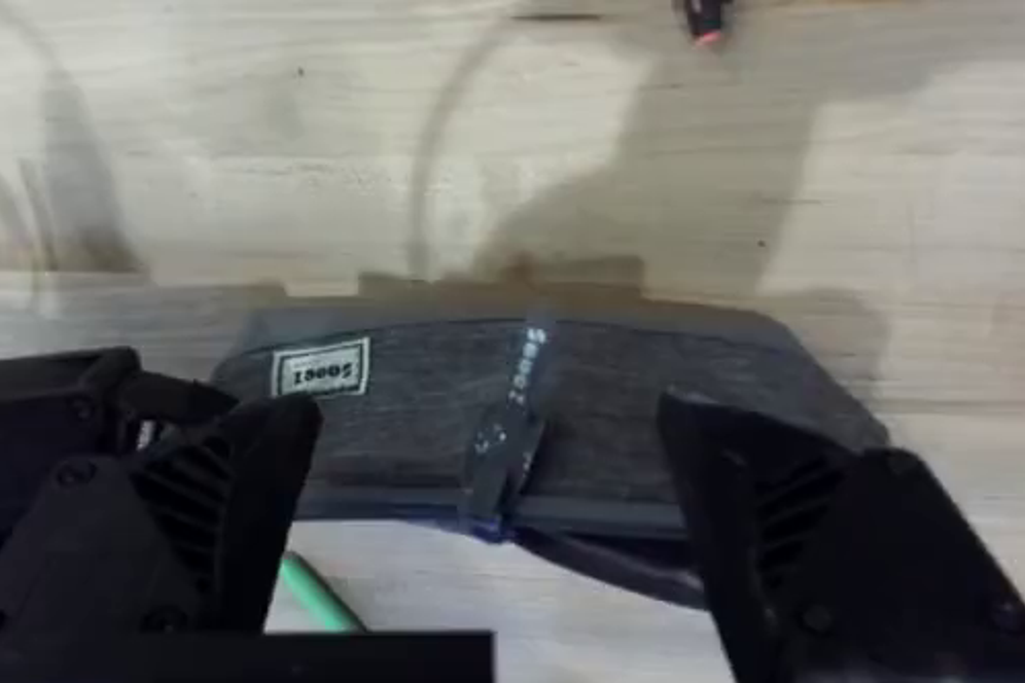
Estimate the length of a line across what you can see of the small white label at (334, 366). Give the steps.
Real size ≈ 3.5 cm
Edges: (271, 371), (370, 364)
Size in the image = √((370 − 271)² + (371 − 364)²) = 99 px
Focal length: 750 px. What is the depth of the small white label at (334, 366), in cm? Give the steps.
Depth = focal length × real size ÷ size in the image = 750 × 3.5 ÷ 99 = 26.5 cm
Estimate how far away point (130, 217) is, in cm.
30.1
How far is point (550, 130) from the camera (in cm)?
26.2
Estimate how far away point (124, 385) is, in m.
0.218
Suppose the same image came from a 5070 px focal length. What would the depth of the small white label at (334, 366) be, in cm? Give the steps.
Depth = focal length × real size ÷ size in the image = 5070 × 3.5 ÷ 99 = 179.2 cm
